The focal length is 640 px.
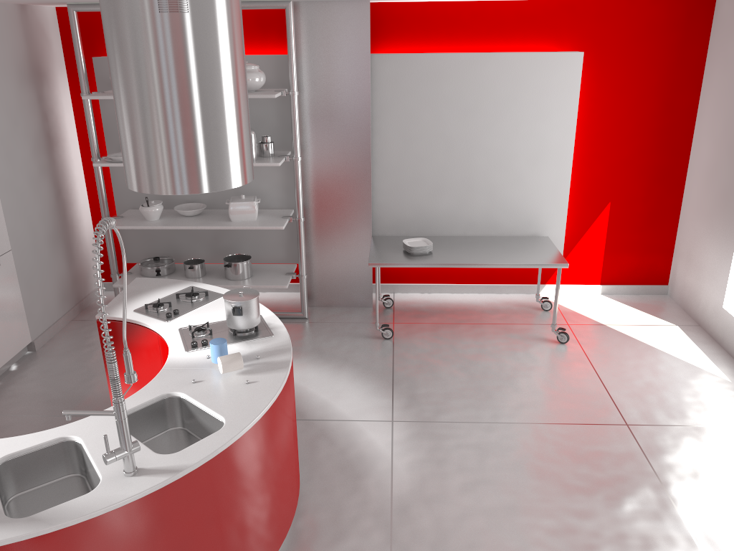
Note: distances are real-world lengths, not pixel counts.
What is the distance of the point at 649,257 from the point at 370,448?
357 centimetres

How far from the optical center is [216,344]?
2.99m

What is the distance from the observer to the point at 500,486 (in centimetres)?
353

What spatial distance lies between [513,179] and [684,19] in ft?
6.14

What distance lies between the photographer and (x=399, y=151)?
5.41 m

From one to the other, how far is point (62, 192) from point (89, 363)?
161cm

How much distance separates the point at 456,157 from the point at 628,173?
5.27 feet

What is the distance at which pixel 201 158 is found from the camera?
2.99m

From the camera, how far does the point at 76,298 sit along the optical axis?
5780 mm

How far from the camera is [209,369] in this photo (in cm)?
301

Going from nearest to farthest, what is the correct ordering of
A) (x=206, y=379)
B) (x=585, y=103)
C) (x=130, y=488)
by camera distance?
(x=130, y=488) → (x=206, y=379) → (x=585, y=103)

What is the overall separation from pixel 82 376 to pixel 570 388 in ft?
11.7

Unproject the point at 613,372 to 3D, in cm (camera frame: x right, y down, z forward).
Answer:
(182, 72, 469)

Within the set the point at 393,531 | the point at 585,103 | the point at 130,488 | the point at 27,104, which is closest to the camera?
the point at 130,488

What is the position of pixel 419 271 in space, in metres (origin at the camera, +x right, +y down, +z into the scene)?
(0.51, -0.04, 6.10)

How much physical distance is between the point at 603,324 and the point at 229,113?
382cm

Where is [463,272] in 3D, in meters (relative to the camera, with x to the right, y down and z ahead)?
(0.92, -0.02, 6.09)

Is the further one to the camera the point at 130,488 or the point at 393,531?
the point at 393,531

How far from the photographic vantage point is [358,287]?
579 centimetres

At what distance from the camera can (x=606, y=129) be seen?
18.2 ft

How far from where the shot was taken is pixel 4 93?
4710 mm

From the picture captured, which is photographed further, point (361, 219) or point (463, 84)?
point (361, 219)

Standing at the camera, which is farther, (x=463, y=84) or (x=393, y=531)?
(x=463, y=84)
